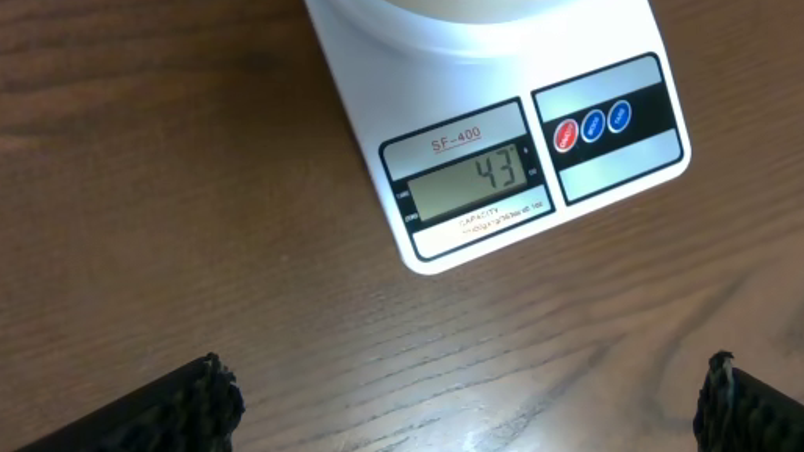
What would the display measure tip to tip (centimetres)? Roughly is fine. Leave out the unit. -> 5
